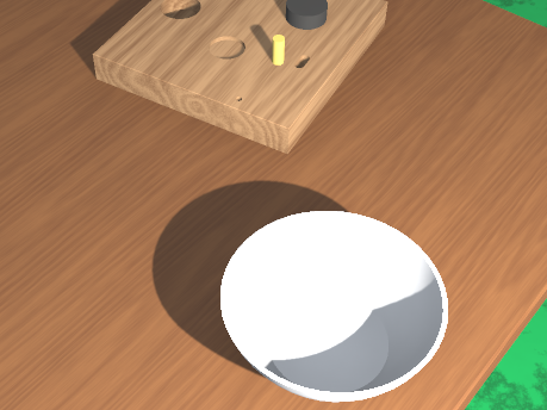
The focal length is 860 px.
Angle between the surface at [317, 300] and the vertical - 90°
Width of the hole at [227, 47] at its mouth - 32 millimetres
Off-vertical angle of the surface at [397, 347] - 34°
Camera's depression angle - 48°
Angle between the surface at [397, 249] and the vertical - 22°
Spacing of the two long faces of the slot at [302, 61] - 9 millimetres
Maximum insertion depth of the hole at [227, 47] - 4 millimetres
